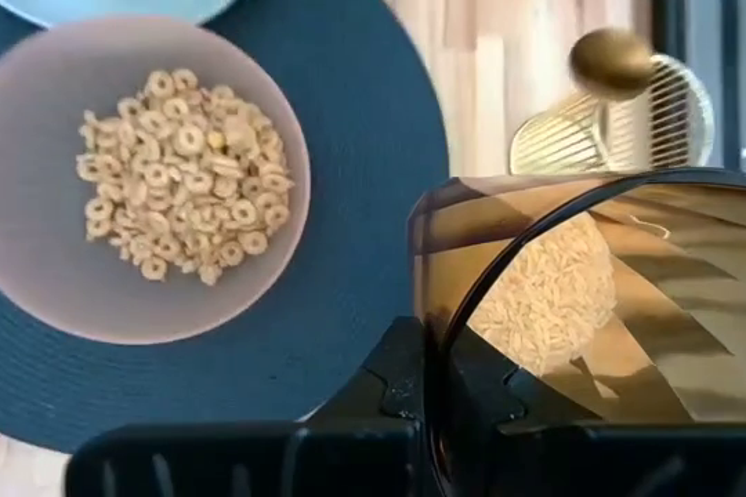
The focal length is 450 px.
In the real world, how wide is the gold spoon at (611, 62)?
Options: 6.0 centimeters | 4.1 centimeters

4.1 centimeters

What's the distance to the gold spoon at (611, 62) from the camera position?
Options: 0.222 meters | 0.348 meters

0.222 meters

